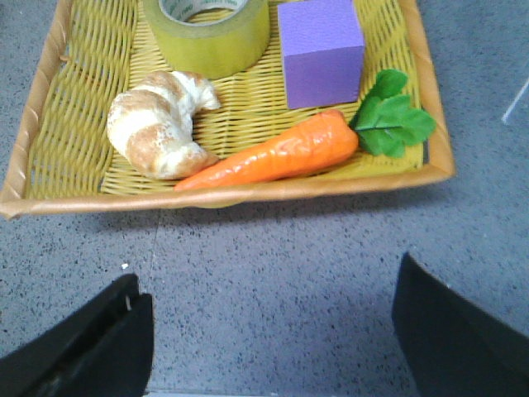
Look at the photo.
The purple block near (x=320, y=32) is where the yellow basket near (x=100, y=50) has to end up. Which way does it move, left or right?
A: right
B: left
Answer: A
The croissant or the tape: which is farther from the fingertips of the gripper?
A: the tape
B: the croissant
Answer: A
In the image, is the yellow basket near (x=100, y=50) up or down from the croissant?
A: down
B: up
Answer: B
